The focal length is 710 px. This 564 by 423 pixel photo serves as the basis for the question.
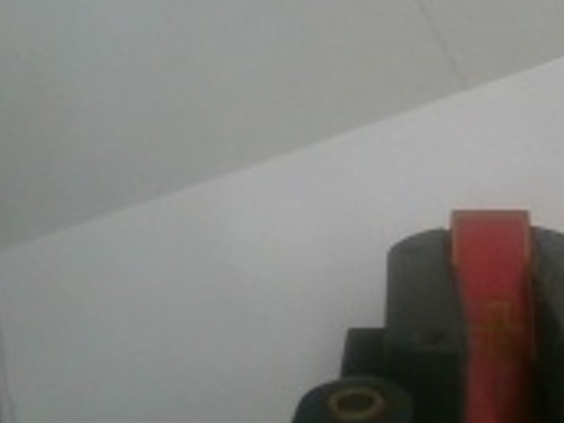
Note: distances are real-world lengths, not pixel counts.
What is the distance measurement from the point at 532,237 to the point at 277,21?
92 millimetres

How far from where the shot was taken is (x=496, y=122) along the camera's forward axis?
14.5 cm

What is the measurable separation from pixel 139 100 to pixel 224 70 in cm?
1.9

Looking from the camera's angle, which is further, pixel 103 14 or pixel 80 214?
pixel 103 14

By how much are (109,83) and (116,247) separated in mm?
41

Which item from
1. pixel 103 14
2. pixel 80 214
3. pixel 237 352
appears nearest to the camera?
pixel 237 352

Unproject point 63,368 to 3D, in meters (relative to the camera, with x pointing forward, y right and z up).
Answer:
(0.139, -0.039, -0.029)

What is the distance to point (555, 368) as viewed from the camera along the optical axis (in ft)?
0.252

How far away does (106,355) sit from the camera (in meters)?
0.138

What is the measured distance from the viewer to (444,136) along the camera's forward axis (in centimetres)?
14.6

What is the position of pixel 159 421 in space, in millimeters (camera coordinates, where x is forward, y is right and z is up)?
(130, -21, -37)

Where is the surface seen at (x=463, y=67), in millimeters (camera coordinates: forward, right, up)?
(154, 40, 32)

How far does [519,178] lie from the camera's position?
0.453ft

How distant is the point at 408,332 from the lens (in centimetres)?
7.8

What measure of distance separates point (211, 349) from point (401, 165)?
0.052 m

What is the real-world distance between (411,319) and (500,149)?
0.238ft

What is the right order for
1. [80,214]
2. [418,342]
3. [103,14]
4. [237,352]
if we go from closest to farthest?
[418,342], [237,352], [80,214], [103,14]

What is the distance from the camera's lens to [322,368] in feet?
0.420

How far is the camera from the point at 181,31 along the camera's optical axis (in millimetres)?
173

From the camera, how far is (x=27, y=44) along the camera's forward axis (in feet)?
0.587

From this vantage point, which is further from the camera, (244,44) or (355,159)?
(244,44)

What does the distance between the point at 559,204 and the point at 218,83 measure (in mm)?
79

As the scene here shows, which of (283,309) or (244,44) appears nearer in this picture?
(283,309)
